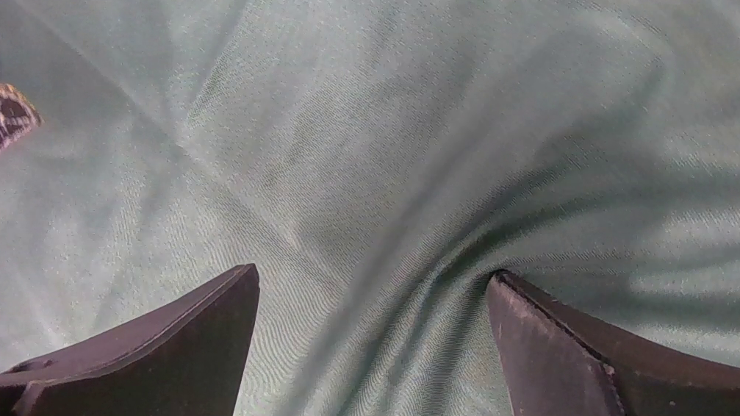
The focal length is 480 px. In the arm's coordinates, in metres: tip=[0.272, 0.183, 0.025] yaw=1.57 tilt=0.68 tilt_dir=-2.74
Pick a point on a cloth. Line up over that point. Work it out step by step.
Cloth: at (387, 128)
Spot straight below the gripper: (386, 267)
Error right in the picture ≈ 0.001 m
Error up in the picture ≈ 0.046 m
Picture right, in the arm's axes = (cos(yaw), sin(yaw)) = (cos(1.57), sin(1.57)) = (0.001, 1.000)
Picture up, in the arm's axes = (-sin(yaw), cos(yaw)) = (-1.000, 0.001)
Move = error right · picture right + error up · picture up = 0.001 · (0.001, 1.000) + 0.046 · (-1.000, 0.001) = (-0.046, 0.001) m
Goal = tip + move = (0.272, 0.183) + (-0.046, 0.001) = (0.226, 0.184) m
Length of the move = √((-0.046)² + 0.001²) = 0.046 m
Lined up already (within 0.02 m)? 0.046 ≥ 0.02, so no
